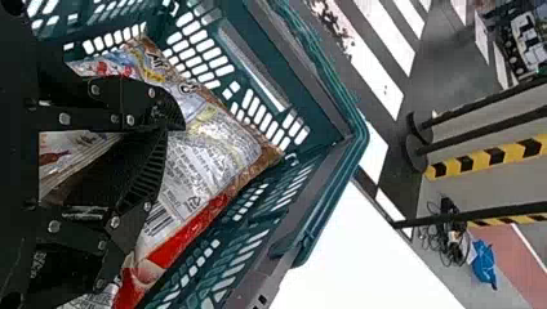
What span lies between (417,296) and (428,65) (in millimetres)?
3402

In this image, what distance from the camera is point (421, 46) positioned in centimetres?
323.6

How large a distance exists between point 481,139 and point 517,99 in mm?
551

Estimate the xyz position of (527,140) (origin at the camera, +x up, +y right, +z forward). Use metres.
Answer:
(0.080, 1.642, 1.796)

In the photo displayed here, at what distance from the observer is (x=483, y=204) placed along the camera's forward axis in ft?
7.225

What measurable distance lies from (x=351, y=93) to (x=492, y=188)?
4.267 ft

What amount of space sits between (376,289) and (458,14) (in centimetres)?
635.5

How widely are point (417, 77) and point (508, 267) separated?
2118 millimetres

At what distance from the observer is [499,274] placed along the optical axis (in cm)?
256.8

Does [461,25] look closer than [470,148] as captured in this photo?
No

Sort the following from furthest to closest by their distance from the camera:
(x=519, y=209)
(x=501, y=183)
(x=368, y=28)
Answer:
(x=368, y=28) > (x=501, y=183) > (x=519, y=209)

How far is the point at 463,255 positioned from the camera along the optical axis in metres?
2.107

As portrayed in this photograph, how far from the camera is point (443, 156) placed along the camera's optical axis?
2.252m

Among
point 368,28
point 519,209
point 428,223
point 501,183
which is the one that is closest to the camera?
point 519,209

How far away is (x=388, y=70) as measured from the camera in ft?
8.141

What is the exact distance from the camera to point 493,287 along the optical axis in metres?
2.231

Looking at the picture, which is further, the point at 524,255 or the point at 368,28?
the point at 524,255

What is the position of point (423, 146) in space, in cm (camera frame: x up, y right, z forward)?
(6.0, 127.2, 235.9)

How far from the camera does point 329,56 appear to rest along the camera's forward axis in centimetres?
195.1

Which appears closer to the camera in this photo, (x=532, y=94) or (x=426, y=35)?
(x=532, y=94)

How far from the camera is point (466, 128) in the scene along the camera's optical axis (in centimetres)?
244.1

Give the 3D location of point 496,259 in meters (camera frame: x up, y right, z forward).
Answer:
(-1.019, 2.126, 2.649)

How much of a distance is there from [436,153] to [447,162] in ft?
0.531
